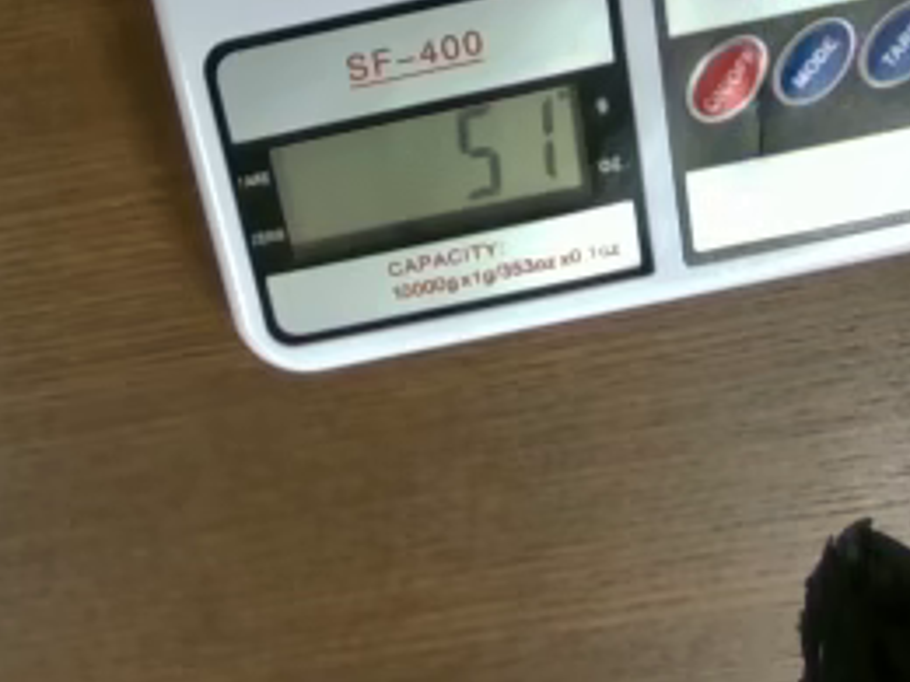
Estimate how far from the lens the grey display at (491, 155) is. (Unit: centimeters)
about 19.3 cm
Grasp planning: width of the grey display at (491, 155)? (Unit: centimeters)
about 1.8 cm
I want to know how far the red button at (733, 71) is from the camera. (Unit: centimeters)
about 18.8 cm
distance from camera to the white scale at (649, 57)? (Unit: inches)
about 7.4 in
